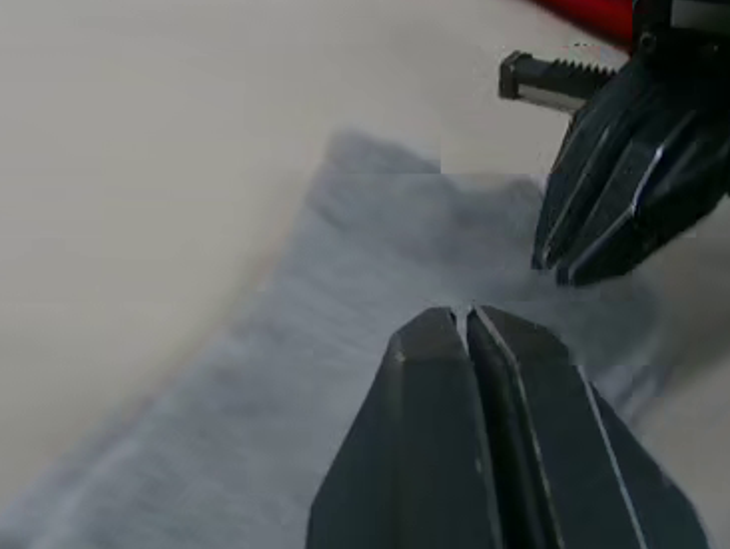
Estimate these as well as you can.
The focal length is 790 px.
Taking depth into account, the spot at 437,162 and the spot at 689,146 are 3.2 inches apart.
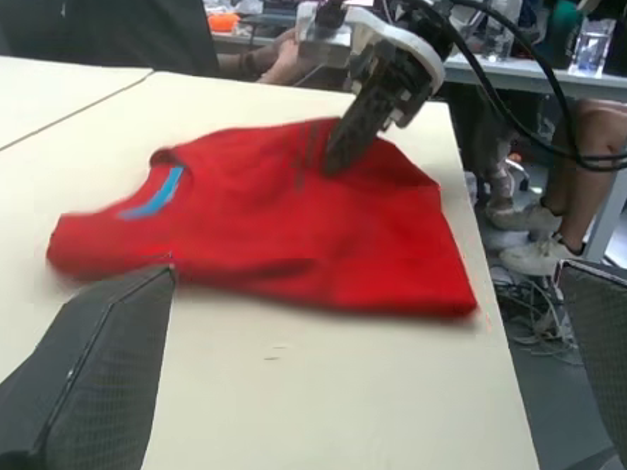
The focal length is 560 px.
Taking depth into account, the spot at 326,448 and the spot at 89,92 are 22.9 inches apart.
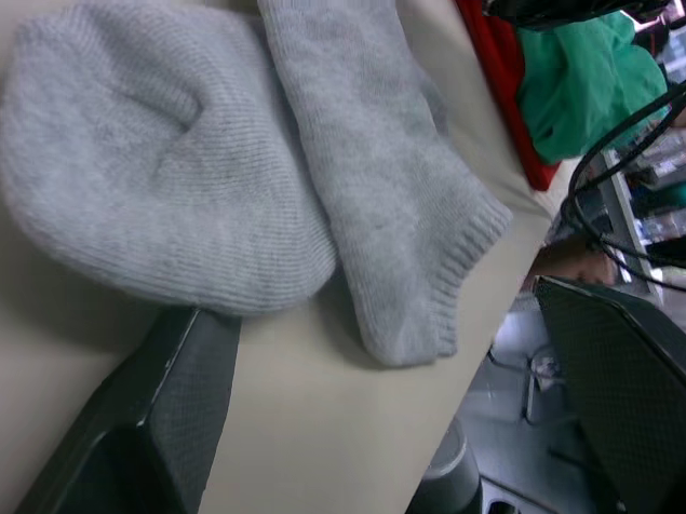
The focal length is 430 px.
Taking depth into account, the spot at 583,124 and the spot at 637,110 are 1.2 inches apart.
